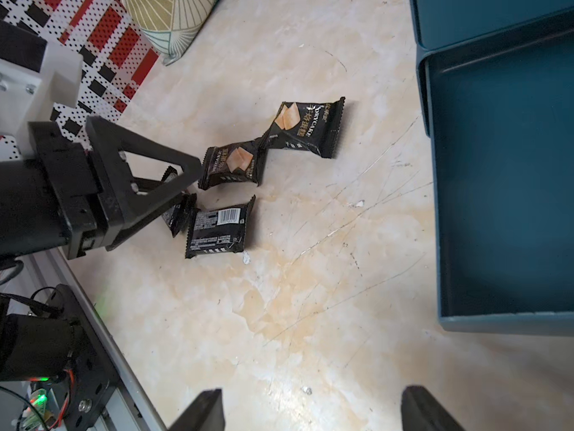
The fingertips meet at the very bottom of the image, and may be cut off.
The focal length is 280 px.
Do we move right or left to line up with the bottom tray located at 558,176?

Right.

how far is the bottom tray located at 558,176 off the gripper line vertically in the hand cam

Up by 0.046 m.

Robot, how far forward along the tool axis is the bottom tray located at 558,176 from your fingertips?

Around 0.119 m.

